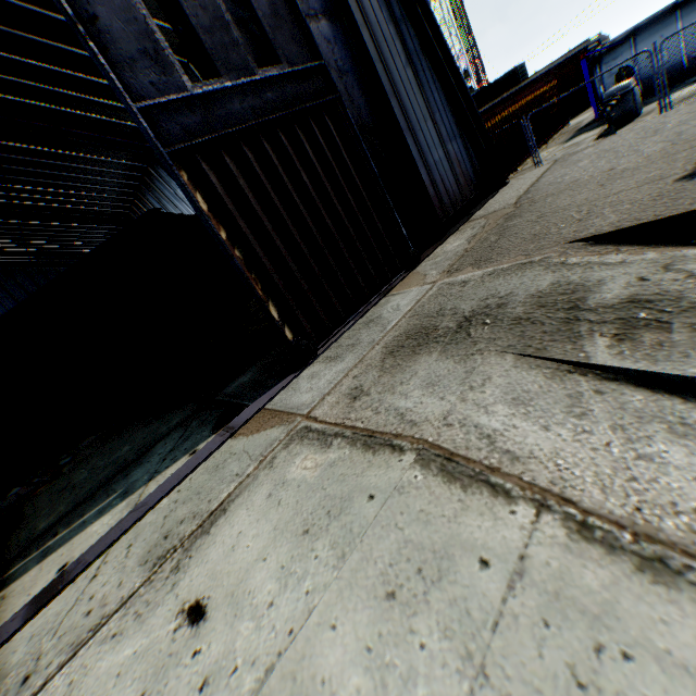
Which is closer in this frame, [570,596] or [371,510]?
[570,596]

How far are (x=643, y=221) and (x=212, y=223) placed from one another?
6.72 meters

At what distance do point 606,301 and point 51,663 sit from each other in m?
7.12

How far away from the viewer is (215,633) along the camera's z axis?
277 cm

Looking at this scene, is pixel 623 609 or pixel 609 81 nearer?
pixel 623 609

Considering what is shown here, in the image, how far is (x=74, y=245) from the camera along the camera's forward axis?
120 feet

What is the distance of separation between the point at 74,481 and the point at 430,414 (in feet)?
30.6

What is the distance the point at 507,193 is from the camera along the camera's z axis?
11430 mm

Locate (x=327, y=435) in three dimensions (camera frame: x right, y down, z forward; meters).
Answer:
(-0.26, 1.11, 4.42)

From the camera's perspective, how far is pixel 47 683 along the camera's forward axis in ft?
10.6

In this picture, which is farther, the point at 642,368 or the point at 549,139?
the point at 549,139

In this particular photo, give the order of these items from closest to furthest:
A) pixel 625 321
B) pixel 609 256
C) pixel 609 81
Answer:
1. pixel 625 321
2. pixel 609 256
3. pixel 609 81

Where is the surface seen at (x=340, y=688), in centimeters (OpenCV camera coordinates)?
(-4, 210, 214)

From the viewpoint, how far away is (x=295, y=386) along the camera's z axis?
6418 mm

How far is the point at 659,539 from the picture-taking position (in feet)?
7.53

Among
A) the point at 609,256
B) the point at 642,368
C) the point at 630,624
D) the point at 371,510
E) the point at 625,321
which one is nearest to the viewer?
the point at 630,624

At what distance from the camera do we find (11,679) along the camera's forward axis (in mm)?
3551

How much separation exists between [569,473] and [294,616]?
7.83ft

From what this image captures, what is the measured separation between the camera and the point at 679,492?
8.14ft

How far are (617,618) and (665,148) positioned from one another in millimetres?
9172

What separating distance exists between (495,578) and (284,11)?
10.2 meters

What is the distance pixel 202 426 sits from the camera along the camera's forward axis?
7.13 metres

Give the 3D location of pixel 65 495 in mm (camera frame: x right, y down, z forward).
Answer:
(-6424, 3354, 7922)
